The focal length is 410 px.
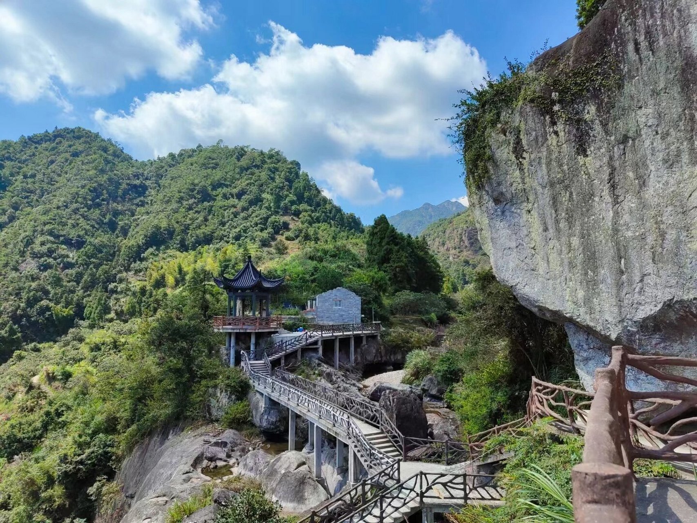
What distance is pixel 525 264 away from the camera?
31.8 feet

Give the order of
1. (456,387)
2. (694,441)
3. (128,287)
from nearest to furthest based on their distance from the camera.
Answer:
(694,441) → (456,387) → (128,287)

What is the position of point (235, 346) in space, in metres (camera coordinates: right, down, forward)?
(-6.37, 4.79, 23.30)

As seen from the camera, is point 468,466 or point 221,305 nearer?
point 468,466

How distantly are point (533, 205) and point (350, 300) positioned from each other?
2360 centimetres

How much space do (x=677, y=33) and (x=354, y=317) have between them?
1050 inches

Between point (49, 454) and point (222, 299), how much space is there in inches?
540

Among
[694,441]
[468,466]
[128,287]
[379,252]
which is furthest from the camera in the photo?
[128,287]

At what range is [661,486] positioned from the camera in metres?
3.63

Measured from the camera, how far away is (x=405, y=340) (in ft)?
99.3

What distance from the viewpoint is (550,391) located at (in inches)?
427

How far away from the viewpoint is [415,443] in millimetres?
12172

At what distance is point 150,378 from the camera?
22.7 m

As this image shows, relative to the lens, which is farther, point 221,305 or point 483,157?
point 221,305

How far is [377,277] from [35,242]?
6830 centimetres

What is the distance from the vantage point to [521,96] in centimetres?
970

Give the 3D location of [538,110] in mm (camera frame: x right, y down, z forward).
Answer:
(4307, -3425, 9367)

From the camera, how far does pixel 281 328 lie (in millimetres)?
25875

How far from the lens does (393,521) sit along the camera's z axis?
8180 mm

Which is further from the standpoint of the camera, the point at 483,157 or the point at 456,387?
the point at 456,387

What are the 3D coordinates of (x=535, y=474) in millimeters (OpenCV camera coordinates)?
(1966, 2243, 4359)

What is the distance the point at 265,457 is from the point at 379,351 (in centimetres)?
1494

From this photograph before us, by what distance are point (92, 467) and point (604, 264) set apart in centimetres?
2460
